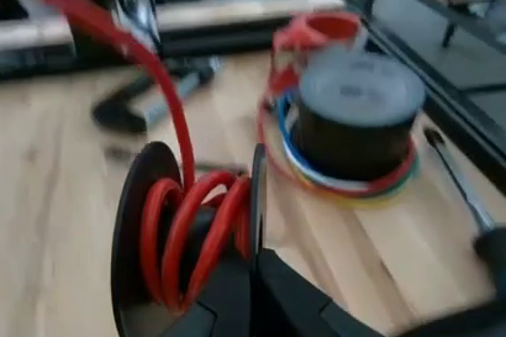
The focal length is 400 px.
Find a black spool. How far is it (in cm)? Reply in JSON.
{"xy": [362, 94], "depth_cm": 35.2}
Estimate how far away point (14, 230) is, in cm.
35.1
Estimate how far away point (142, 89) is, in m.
0.485
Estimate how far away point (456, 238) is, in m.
0.329
